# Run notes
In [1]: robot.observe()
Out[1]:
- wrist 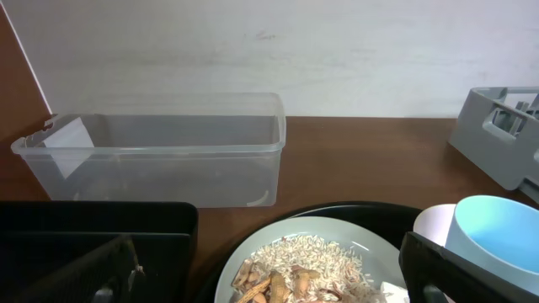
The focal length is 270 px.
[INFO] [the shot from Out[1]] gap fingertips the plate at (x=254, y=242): 20.6 cm
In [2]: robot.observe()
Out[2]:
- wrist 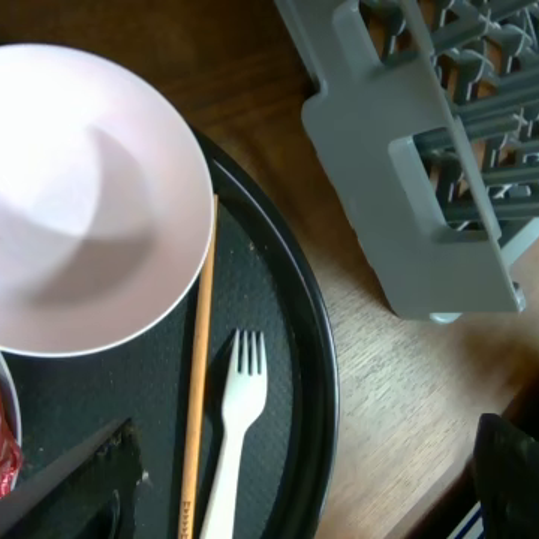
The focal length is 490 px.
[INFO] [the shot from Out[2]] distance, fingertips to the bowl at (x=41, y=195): 19.2 cm
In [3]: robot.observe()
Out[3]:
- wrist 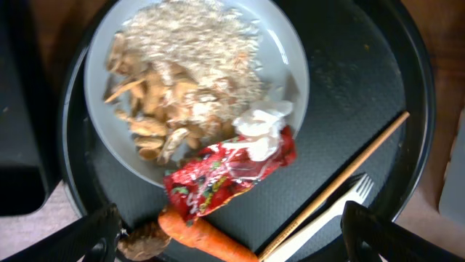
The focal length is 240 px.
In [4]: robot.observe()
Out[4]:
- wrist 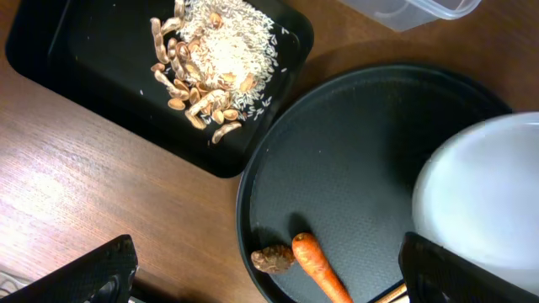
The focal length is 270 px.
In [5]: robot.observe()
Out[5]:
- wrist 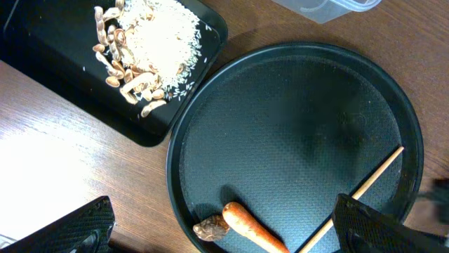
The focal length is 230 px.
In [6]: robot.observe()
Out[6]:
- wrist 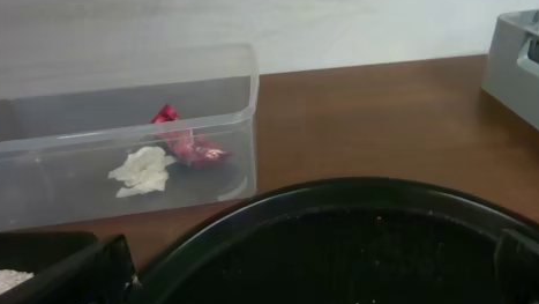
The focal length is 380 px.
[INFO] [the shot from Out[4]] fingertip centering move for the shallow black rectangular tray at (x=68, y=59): left: 23.0 cm, then up: 3.2 cm
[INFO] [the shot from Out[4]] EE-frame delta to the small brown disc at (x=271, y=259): right: 0.3 cm, then down: 19.0 cm, then forward: 17.0 cm
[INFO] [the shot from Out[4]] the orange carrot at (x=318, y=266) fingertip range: 26.2 cm
